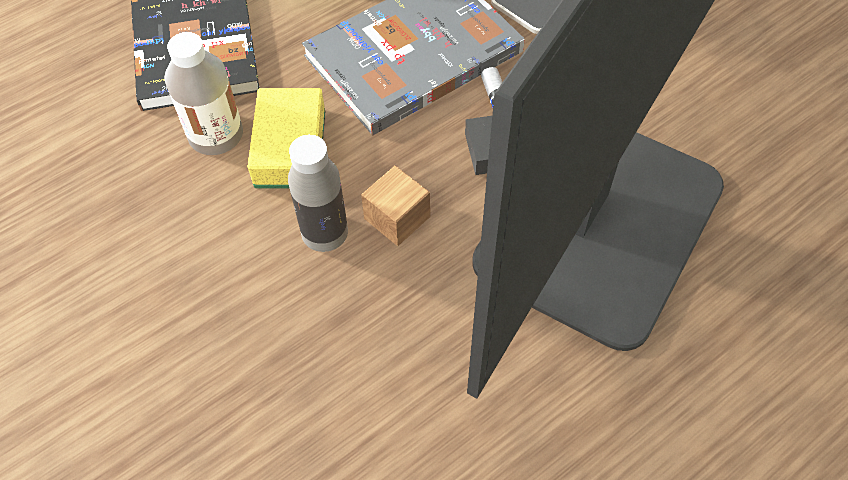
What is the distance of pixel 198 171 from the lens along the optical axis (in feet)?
2.789

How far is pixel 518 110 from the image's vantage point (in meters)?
0.338

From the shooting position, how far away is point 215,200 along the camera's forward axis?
83.3cm

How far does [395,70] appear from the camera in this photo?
2.916 feet

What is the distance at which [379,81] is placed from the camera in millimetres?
881

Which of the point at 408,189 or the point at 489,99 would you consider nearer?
the point at 408,189

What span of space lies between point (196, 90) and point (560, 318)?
38.0 cm

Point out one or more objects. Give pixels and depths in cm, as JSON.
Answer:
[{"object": "bottle", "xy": [202, 96], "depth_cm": 78.7}, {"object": "book", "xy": [409, 55], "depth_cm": 89.9}]

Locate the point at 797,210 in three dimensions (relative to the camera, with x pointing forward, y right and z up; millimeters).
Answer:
(821, 350, 28)

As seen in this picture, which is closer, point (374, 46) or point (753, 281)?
point (753, 281)

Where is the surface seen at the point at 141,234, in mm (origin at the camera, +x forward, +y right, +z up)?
(814, -263, 5)

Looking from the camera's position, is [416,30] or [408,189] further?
[416,30]

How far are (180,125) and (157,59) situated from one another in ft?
0.262

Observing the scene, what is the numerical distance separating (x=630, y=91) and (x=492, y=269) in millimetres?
204

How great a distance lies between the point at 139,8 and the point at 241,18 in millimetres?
112

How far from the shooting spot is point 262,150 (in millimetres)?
818

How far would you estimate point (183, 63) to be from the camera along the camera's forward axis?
76.5 cm

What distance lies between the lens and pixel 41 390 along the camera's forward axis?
2.416 feet
